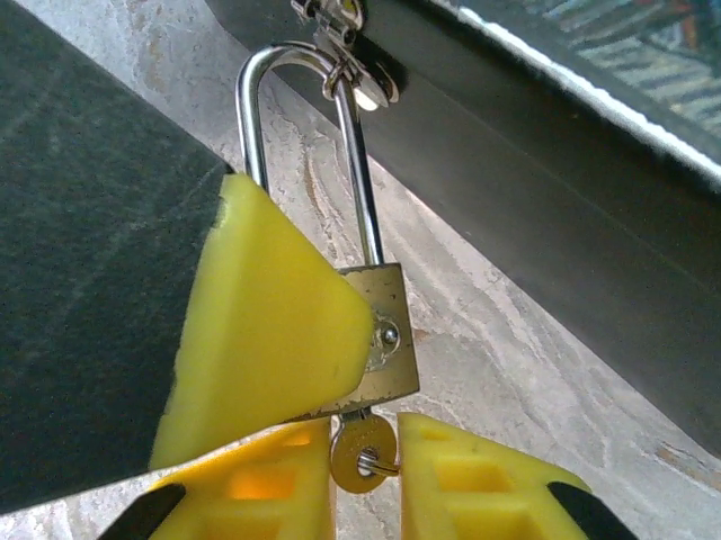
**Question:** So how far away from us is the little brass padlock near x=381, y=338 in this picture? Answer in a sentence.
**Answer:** It's about 8.4 centimeters away.

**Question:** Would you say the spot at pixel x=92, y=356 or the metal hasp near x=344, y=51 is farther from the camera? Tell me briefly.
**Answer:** the metal hasp near x=344, y=51

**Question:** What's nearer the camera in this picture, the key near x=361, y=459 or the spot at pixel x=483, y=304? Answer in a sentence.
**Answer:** Pretty sure it's the key near x=361, y=459.

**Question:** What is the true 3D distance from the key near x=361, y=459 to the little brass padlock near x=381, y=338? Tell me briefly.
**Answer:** 2.3 centimeters

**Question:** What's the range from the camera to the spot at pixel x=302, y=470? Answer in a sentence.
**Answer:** The depth is 6.9 centimeters.

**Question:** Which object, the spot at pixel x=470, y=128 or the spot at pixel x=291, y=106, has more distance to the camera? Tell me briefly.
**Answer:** The spot at pixel x=291, y=106.

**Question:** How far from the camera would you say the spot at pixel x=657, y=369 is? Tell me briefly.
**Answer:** Approximately 9.2 centimeters.

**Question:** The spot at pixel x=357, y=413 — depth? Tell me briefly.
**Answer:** Maybe 8.3 centimeters.

